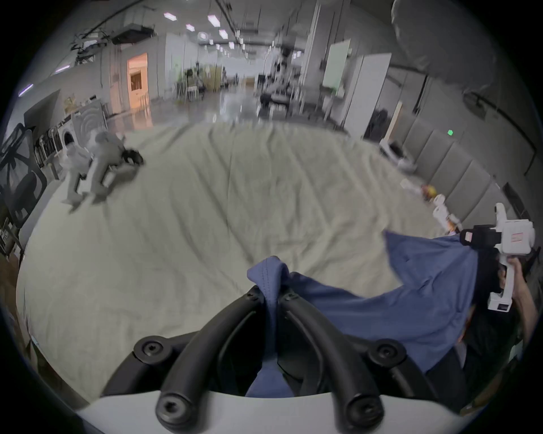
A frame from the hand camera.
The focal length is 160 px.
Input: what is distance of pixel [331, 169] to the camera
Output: Maybe 20.0 inches.
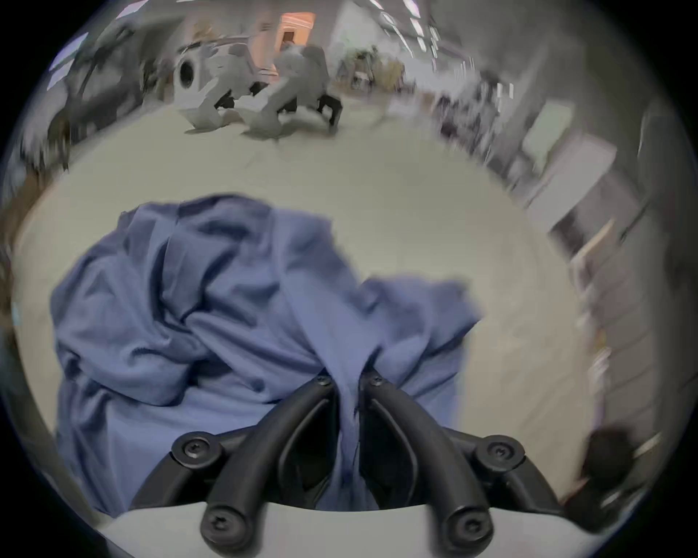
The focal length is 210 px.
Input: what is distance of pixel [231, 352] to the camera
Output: Maybe 4.3 inches.
